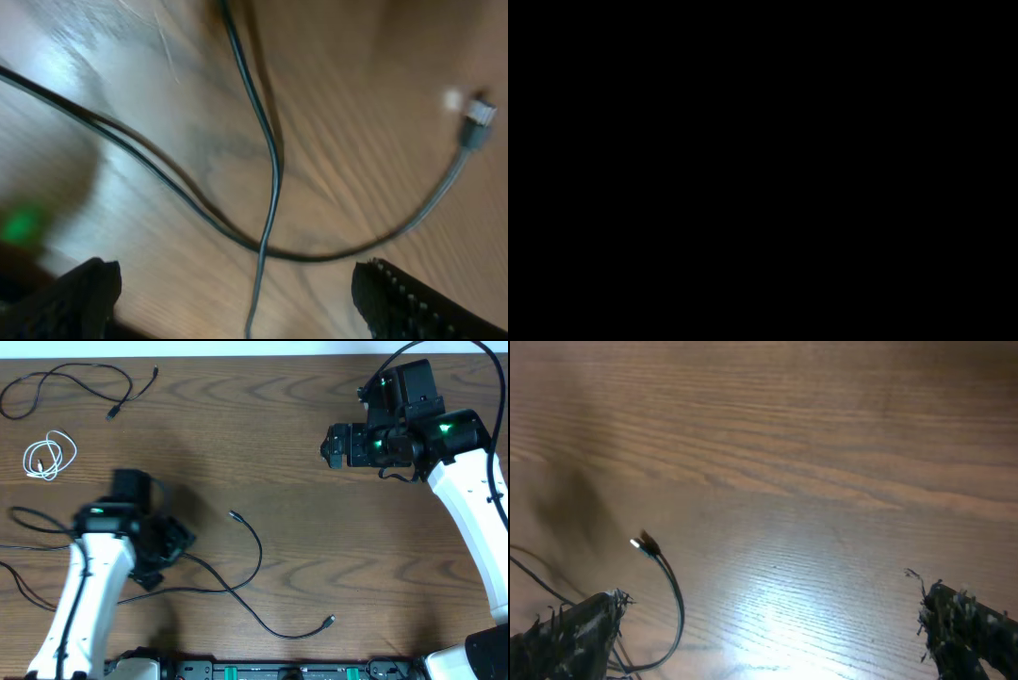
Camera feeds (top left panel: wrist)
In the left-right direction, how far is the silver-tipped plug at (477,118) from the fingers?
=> Right 0.151 metres
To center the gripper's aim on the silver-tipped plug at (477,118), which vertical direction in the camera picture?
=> Up
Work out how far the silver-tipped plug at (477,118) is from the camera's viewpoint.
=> 0.194 metres
